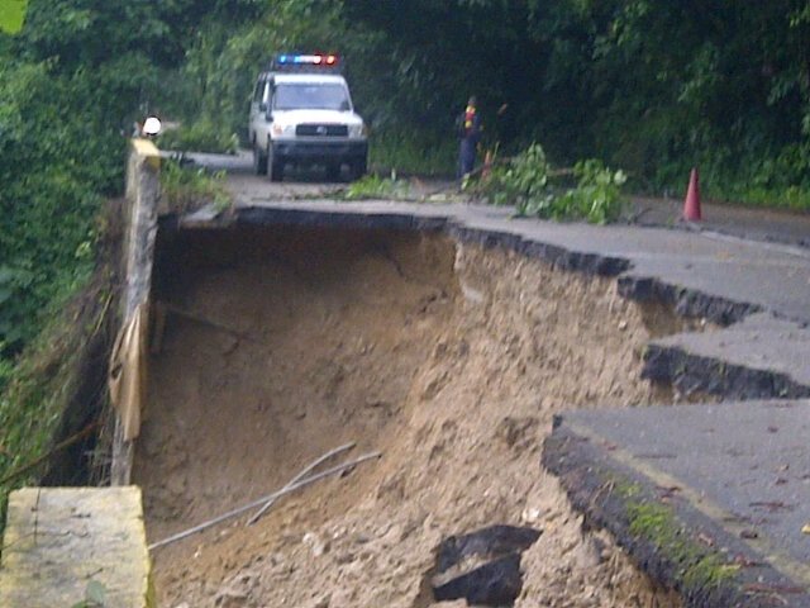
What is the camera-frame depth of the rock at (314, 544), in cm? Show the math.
Opposite edges: (306, 532), (323, 554)
Real size parallel to the image plane ≈ 24.5 cm
Apparent size = √((323 − 306)² + (554 − 532)²) = 28 px
Focal length ≈ 1470 px
Distance from the camera = focal length × real size ÷ apparent size = 1470 × 24.5 ÷ 28 = 1286.2 cm
